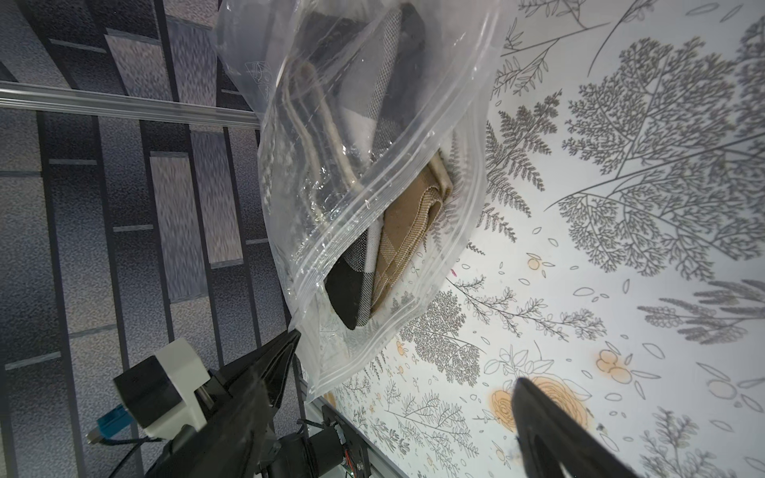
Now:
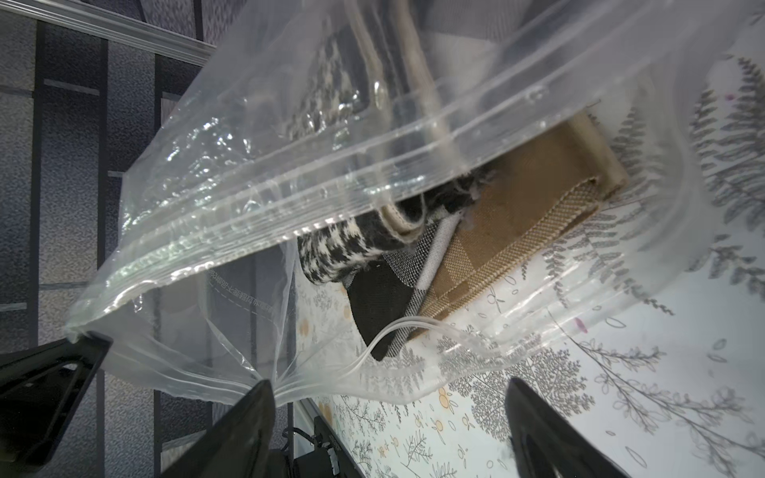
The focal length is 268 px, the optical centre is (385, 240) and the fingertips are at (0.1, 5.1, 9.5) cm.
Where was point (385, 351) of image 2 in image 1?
[355, 322]
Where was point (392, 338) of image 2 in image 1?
[357, 311]
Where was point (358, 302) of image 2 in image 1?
[331, 292]
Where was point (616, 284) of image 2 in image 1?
[462, 244]
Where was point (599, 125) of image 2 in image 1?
[441, 153]
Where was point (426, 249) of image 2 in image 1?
[364, 244]
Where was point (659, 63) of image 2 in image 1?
[461, 119]
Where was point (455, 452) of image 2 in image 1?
[412, 384]
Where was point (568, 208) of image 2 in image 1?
[425, 205]
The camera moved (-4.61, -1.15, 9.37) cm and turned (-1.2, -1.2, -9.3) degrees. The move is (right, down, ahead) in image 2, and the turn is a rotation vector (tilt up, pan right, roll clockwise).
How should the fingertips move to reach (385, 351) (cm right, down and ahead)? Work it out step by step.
Same point in image 1: (355, 322)
Lens distortion: small
Without the rotation = (355, 322) rotated by (1.2, 1.2, 9.3) degrees = (349, 310)
Disparity in y = 310 − 351 = -41 px
Pixels from centre = 310 − 240 = 70 px
Depth = (focal length × move down − pixels from centre × move ahead) / disparity = (268 × (-1.15) − 70 × 9.37) / (-41) = (-308.2 − 655.9) / (-41) = -964.1 / (-41) = 23.5 cm
Right of the camera ≈ 0.0 cm
Down from the camera ≈ 9.1 cm
From the fingertips = (right, down, depth) − fingertips = (0.0, 9.1, 23.5) − (0.1, 5.1, 9.5) = (-0.1, 4.0, 14.0) cm
Between the fingers? no
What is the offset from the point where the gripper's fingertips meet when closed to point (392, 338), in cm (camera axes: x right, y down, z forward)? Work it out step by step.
Same point in image 1: (357, 311)
Lens distortion: small
Without the rotation = (357, 311) rotated by (1.2, 1.2, 9.3) degrees = (352, 300)
Disparity in x = 352 − 392 = -40 px
Pixels from centre = 352 − 385 = -33 px
Depth = (focal length × move right − pixels from centre × move ahead) / disparity = (268 × (-4.61) − (-33) × 9.37) / (-40) = (-1235.48 − (-309.21)) / (-40) = -926.27 / (-40) = 23.2 cm
Right of the camera ≈ 0.6 cm
Down from the camera ≈ 7.9 cm
From the fingertips = (right, down, depth) − fingertips = (0.6, 7.9, 23.2) − (0.1, 5.1, 9.5) = (0.5, 2.8, 13.7) cm
Between the fingers? no
